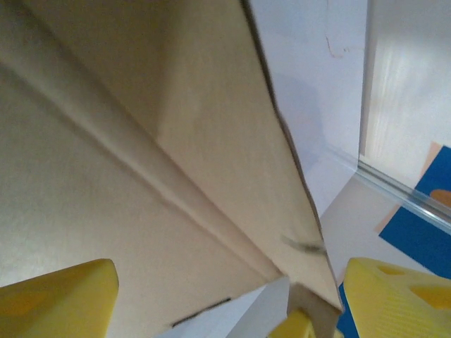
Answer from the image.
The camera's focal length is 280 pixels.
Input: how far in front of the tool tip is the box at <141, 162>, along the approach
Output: around 95 mm
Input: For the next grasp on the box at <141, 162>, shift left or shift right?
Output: left
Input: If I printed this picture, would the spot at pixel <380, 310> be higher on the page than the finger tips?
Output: no
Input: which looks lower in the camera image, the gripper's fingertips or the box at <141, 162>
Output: the gripper's fingertips
